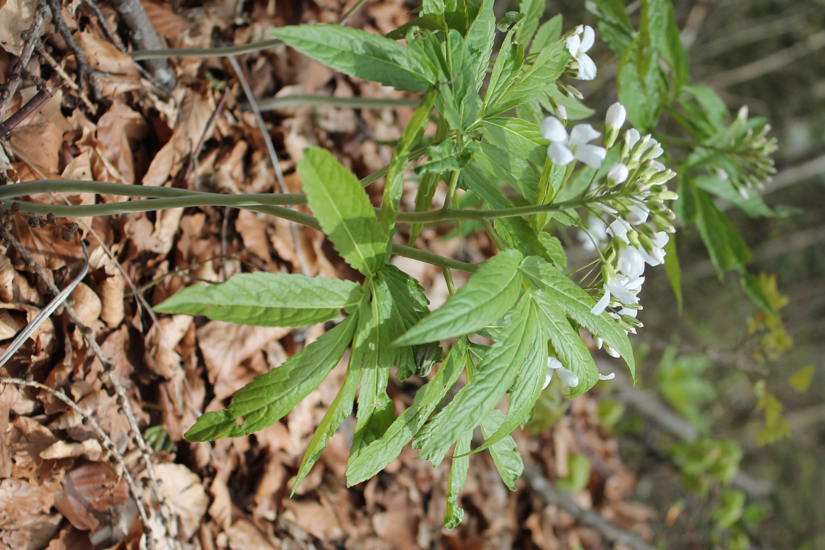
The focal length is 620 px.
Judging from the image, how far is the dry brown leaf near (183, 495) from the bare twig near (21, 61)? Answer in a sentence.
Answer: Measured point to point, the dry brown leaf near (183, 495) and the bare twig near (21, 61) are 0.19 m apart.
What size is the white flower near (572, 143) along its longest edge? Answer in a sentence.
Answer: The span of the white flower near (572, 143) along its longest direction is 0.02 m.
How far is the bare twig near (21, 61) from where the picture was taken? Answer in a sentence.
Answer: The range from the camera to the bare twig near (21, 61) is 0.23 m.
